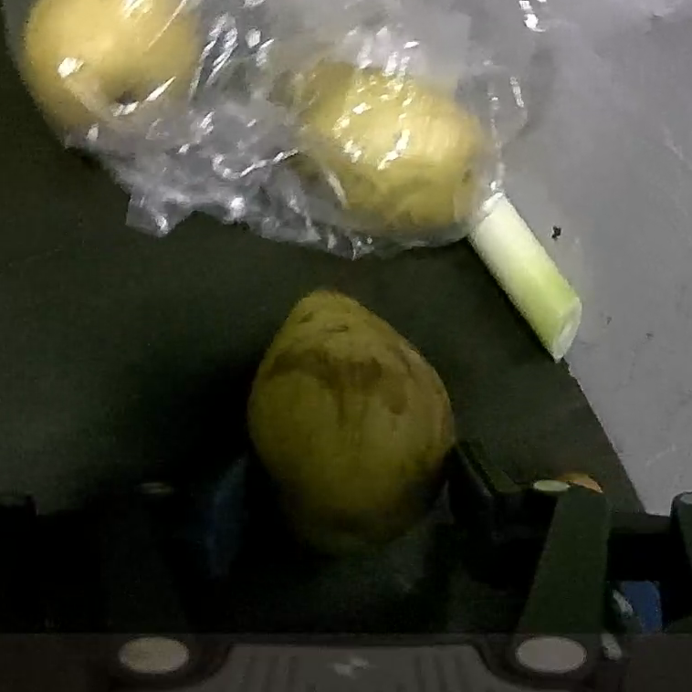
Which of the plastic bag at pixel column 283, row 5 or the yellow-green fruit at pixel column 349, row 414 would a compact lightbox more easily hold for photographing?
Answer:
the yellow-green fruit
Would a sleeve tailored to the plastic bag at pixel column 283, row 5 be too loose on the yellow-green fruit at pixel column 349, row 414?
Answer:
yes
